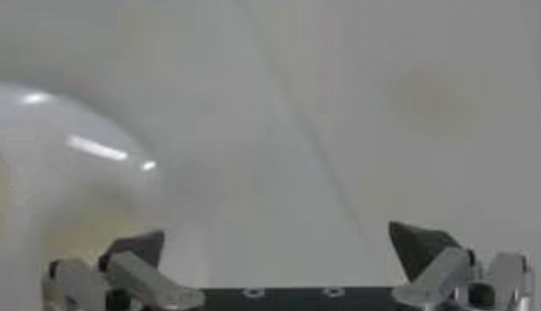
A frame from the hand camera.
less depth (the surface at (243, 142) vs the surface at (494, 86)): the surface at (494, 86)
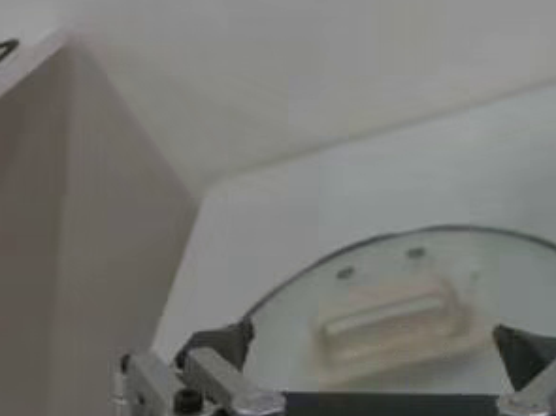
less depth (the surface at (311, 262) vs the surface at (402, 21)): the surface at (311, 262)
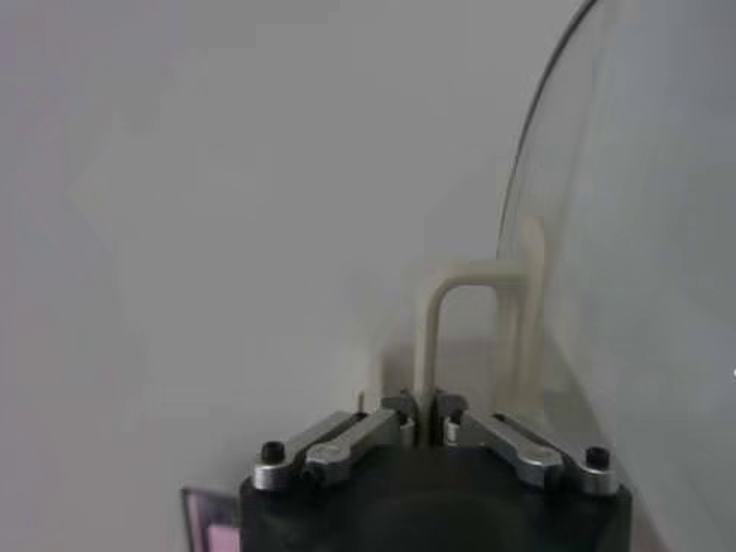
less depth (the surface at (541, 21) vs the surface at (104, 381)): the surface at (541, 21)
